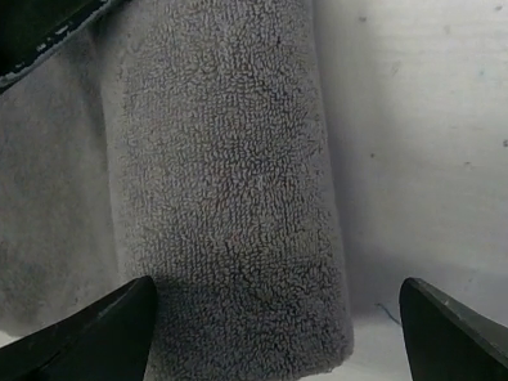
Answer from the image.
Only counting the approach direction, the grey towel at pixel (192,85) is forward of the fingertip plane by 5 centimeters.
